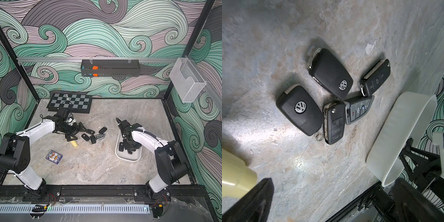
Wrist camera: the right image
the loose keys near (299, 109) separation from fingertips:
7 cm
